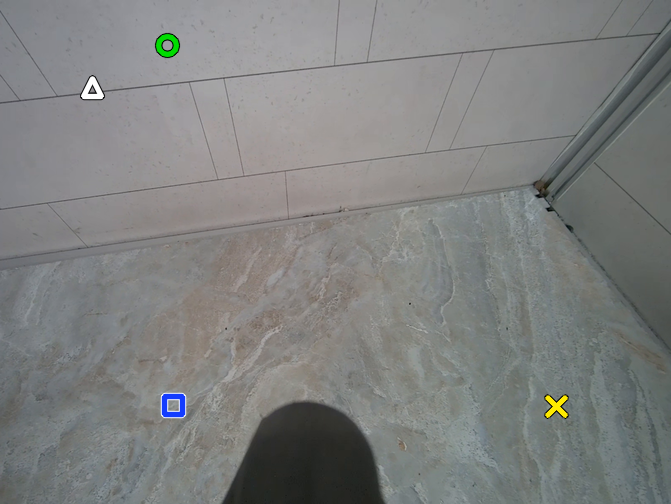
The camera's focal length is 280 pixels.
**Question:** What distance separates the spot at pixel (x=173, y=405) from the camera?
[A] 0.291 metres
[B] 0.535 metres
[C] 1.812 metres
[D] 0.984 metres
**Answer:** [A]

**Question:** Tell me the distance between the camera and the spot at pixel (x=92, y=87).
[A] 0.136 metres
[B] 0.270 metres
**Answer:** [B]

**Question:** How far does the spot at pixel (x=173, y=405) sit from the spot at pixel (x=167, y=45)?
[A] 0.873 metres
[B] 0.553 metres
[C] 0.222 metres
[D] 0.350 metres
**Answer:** [D]

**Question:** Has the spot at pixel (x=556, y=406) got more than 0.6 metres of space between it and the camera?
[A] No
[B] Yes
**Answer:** [A]

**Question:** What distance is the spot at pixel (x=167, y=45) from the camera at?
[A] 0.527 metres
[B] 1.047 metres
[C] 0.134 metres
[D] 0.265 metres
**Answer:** [D]

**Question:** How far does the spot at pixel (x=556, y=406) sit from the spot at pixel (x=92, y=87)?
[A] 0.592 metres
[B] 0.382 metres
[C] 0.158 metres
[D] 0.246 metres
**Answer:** [A]

